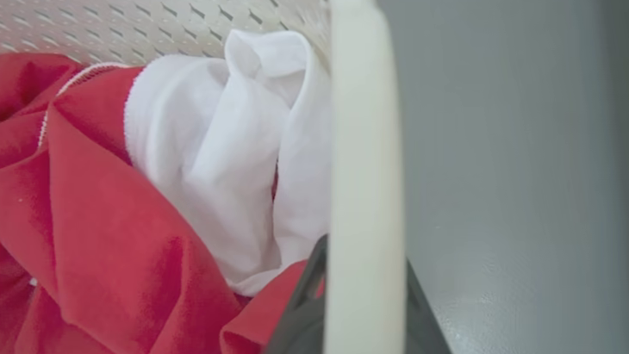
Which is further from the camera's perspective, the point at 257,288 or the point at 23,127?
the point at 23,127

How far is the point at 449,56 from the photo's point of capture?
19.8 centimetres

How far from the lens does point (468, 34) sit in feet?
0.647

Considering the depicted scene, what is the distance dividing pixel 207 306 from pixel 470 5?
0.568 feet

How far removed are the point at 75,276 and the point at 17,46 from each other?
0.420 feet

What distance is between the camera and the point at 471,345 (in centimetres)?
17.3

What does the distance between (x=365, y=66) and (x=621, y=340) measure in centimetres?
17.4

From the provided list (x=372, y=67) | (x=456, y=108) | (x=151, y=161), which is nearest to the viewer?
(x=372, y=67)

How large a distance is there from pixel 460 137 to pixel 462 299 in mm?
74

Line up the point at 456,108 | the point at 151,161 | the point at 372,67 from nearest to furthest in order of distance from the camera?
the point at 372,67
the point at 151,161
the point at 456,108

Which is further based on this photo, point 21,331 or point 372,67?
point 21,331

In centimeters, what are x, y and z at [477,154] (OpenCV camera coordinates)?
(7.3, -1.0, 18.6)

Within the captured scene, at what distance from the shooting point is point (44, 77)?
0.695 ft

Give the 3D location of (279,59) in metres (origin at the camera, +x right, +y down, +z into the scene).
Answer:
(-0.011, -0.038, 0.149)

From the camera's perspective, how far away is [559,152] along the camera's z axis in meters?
0.174

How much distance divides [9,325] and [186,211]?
0.366 ft

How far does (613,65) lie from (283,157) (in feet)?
0.479

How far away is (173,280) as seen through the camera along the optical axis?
140mm

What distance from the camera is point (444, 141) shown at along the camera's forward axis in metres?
0.192

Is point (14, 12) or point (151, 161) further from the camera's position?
point (14, 12)

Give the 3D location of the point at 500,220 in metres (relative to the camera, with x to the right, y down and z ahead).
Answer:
(0.081, 0.019, 0.177)

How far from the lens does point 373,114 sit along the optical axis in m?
0.064

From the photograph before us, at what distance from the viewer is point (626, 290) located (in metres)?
0.158
